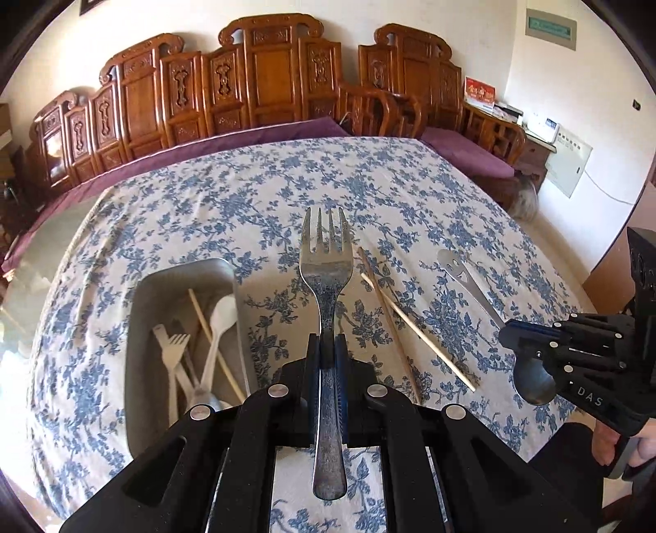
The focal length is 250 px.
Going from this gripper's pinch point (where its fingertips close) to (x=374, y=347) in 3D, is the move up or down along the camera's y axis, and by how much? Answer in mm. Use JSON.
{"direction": "down", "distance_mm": 36}

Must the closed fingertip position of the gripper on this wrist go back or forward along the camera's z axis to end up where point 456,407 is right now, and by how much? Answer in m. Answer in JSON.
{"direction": "back", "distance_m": 0.064}

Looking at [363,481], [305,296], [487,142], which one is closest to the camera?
[363,481]

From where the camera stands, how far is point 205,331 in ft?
0.824

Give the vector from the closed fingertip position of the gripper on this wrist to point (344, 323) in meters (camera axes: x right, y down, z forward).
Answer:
(0.018, 0.013, 0.139)

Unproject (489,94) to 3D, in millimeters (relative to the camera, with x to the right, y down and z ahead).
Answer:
(1099, -1257, 1093)

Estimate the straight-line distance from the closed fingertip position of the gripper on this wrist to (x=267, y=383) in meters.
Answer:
0.127

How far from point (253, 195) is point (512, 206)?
163.7cm

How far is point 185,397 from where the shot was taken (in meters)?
0.194

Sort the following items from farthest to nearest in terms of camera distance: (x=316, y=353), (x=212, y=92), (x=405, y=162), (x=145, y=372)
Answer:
(x=212, y=92)
(x=405, y=162)
(x=145, y=372)
(x=316, y=353)

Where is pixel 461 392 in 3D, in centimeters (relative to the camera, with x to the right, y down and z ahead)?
(14.0, 11.8, 21.8)

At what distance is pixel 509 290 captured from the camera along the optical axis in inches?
12.15

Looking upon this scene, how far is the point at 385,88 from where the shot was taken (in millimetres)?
1064

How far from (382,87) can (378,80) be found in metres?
0.048

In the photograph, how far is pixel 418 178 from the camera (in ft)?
1.639

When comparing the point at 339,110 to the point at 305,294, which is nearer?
the point at 305,294

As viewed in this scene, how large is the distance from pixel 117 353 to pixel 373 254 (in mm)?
365

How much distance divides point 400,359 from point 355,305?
8.0cm

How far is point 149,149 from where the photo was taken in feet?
3.071

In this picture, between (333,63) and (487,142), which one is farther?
(487,142)

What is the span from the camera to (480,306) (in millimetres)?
289

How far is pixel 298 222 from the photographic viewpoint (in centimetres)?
37.9

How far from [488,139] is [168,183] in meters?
1.506

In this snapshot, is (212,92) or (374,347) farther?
(212,92)

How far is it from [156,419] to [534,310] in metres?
0.500

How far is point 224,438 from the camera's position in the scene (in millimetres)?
66

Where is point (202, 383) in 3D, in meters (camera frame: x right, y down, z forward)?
(-0.118, 0.098, 0.201)
